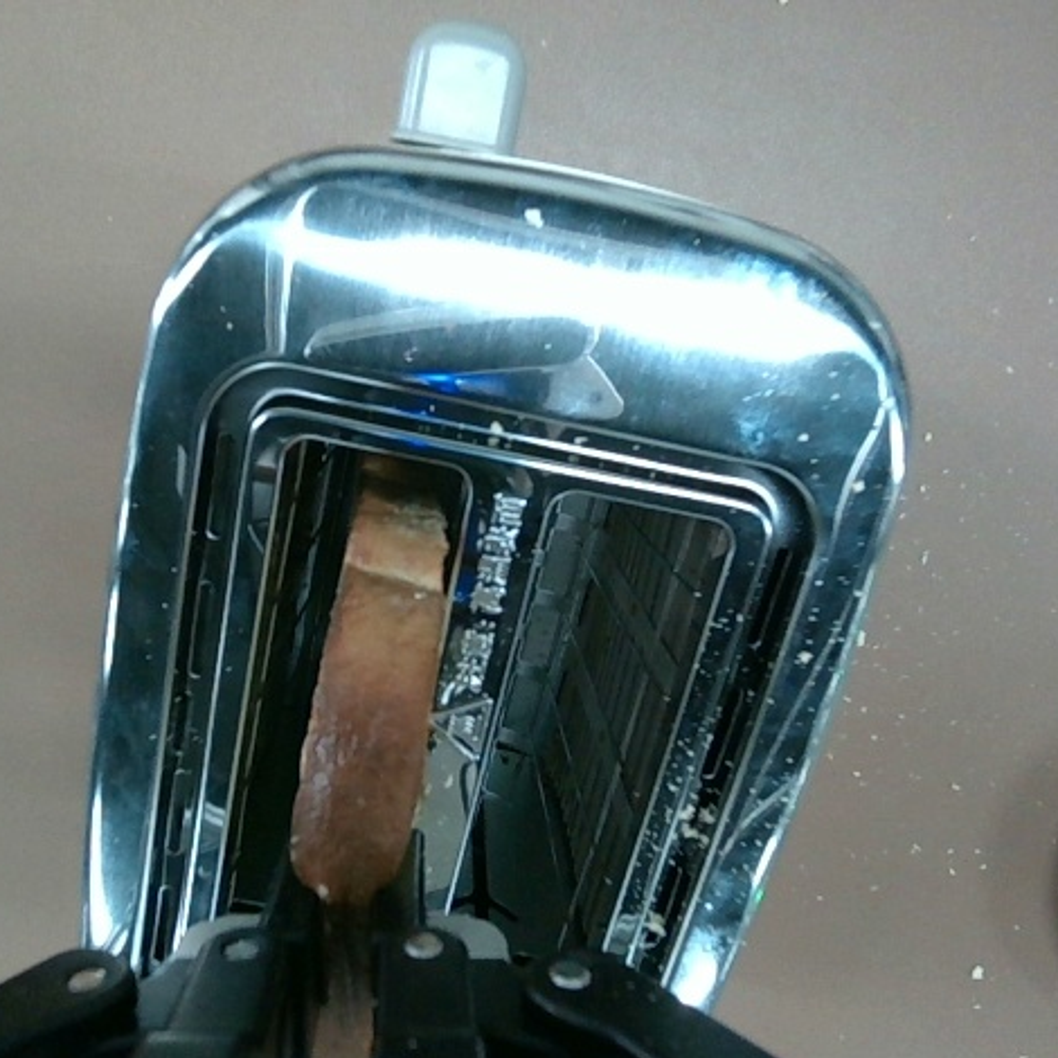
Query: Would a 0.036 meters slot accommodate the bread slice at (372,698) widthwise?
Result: Yep
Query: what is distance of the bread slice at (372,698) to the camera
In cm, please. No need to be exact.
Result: Around 14 centimeters
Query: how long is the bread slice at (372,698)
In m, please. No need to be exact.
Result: Around 0.07 meters
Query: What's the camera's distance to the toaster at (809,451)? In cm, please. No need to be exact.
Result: Around 16 centimeters
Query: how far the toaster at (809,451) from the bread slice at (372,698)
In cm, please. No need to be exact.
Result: Around 9 centimeters
